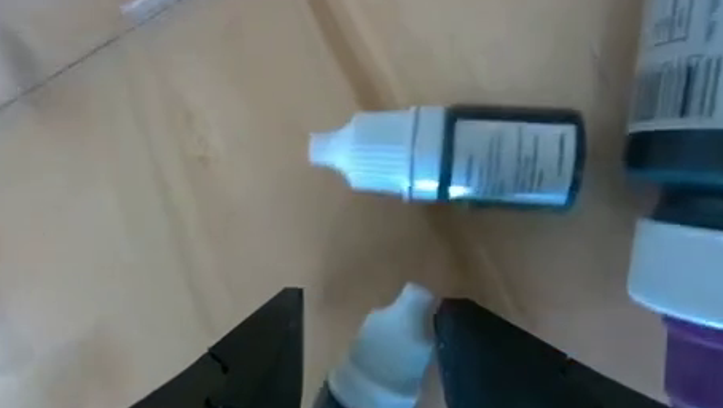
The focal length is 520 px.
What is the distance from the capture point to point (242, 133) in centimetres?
11.5

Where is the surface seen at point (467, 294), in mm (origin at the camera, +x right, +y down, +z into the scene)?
(22, 19, 111)

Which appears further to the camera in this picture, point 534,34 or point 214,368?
point 534,34

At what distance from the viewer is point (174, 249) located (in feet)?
0.39

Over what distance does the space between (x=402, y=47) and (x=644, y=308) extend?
0.237 ft

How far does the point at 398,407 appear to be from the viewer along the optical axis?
10.3cm

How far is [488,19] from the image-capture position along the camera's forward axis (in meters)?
0.11

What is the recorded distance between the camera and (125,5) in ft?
0.38

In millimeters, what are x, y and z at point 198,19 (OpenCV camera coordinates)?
(-37, -41, 115)

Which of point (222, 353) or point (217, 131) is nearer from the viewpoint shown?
point (222, 353)

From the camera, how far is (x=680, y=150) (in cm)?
8.3

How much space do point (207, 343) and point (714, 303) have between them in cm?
9.9

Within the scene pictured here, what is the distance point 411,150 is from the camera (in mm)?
93

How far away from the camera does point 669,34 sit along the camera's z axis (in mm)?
86

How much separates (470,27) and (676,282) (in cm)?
6.0

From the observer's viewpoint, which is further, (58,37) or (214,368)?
(58,37)

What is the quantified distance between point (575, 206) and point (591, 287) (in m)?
0.02

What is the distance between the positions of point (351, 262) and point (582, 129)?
52mm

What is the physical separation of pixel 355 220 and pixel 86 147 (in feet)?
0.22

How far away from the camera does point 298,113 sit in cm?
11.3

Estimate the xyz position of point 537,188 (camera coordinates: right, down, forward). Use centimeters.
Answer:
(3.1, -0.3, 9.3)
